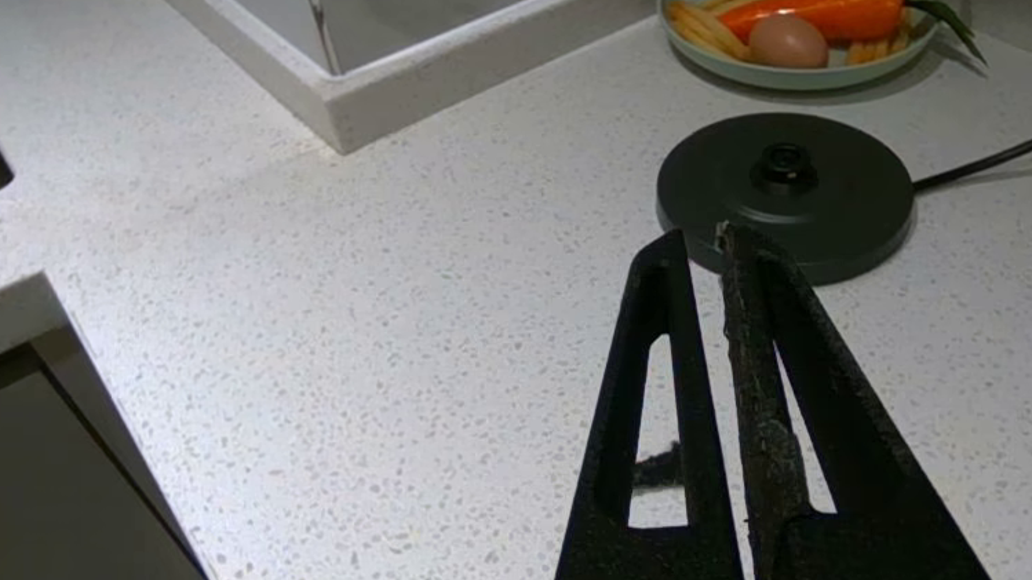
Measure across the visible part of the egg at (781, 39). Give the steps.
Physical size ≈ 4.9 cm
Endpoints: (750, 37), (827, 44)
Size in pixels = √((827 − 750)² + (44 − 37)²) = 77 px
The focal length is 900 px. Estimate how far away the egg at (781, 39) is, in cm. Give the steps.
Distance = focal length × physical size / size in pixels = 900 × 4.9 / 77 = 57.3 cm
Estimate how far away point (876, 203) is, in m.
0.466
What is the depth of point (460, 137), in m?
0.561
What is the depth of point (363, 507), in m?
0.369
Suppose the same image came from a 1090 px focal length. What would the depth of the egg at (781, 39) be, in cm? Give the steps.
Distance = focal length × physical size / size in pixels = 1090 × 4.9 / 77 = 69.4 cm
